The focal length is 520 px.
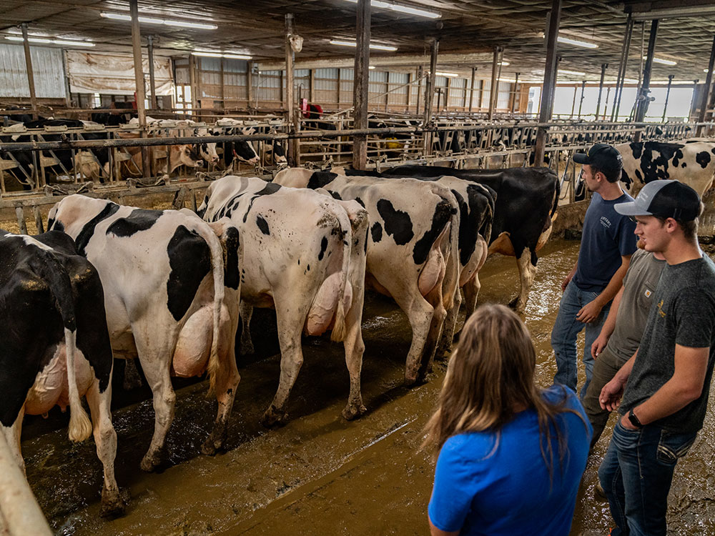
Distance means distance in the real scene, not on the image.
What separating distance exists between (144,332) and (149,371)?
0.27 m

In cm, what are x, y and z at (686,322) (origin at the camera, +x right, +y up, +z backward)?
(132, -22, -207)

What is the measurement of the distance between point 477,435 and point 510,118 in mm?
22664

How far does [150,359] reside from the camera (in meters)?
3.43

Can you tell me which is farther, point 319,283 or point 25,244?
point 319,283

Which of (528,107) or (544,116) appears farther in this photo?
(528,107)

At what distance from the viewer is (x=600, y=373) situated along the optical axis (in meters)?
3.00

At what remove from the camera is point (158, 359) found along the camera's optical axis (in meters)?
3.43

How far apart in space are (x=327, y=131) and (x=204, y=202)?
1.77 meters

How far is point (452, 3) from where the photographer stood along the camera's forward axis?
33.3 ft

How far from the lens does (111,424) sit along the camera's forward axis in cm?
309

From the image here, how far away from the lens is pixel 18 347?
261 cm

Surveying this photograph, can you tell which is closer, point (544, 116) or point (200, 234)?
point (200, 234)

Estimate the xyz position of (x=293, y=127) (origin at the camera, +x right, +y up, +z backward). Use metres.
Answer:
(-0.89, 1.95, -7.17)

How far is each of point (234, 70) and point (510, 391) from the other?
26762 mm

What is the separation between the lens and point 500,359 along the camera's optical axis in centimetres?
144

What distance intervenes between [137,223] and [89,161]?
9215 mm

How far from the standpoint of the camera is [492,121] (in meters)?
15.3

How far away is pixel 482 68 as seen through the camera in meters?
27.2

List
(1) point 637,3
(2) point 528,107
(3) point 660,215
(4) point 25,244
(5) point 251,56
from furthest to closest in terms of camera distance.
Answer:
(2) point 528,107 → (5) point 251,56 → (1) point 637,3 → (4) point 25,244 → (3) point 660,215

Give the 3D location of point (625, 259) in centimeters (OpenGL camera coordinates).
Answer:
(176, 5, -340)

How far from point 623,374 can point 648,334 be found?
15.9 inches

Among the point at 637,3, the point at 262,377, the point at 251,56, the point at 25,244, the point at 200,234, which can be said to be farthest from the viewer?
the point at 251,56
